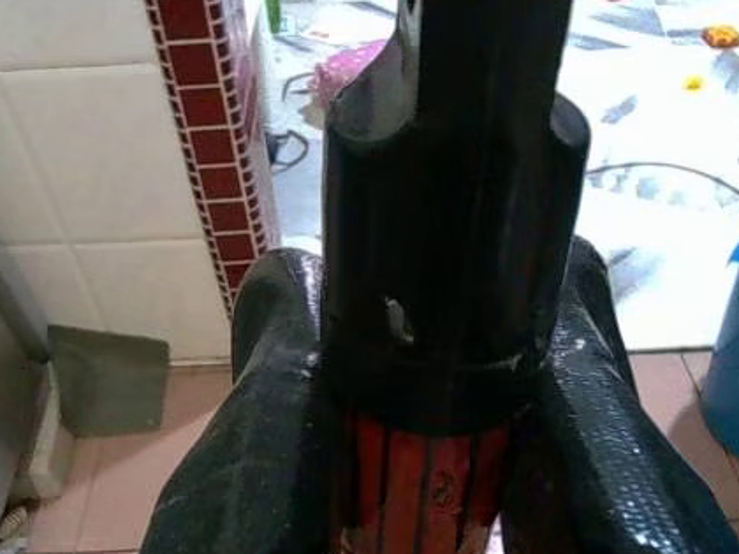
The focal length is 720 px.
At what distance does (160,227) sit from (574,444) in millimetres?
870

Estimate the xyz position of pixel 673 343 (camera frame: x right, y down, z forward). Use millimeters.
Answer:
(454, 101, 1078)

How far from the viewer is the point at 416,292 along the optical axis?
63 millimetres

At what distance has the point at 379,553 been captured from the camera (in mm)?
87

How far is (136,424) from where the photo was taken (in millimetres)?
1003

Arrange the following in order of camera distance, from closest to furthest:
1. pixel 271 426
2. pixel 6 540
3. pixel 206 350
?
pixel 271 426
pixel 6 540
pixel 206 350

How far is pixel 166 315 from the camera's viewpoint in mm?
1000

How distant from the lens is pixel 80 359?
3.344ft

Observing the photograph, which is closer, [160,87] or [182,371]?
[160,87]

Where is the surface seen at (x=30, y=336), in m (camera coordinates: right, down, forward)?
(-0.468, 0.083, 0.985)

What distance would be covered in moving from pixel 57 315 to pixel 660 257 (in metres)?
0.957

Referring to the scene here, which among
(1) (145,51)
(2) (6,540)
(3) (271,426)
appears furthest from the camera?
(2) (6,540)

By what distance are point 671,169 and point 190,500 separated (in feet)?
4.832

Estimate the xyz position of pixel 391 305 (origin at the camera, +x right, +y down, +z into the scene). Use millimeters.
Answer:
(2, 3, 65)

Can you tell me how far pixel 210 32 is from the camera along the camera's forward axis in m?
0.707

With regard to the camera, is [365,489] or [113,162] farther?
[113,162]

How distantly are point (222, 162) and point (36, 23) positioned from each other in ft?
0.741

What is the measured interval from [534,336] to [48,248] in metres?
0.947

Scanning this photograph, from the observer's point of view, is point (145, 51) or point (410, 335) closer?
point (410, 335)

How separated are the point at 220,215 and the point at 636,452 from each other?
82.9 cm

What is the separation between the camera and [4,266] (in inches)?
36.76

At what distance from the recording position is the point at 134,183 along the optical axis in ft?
2.747

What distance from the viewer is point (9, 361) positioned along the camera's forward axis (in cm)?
88.8
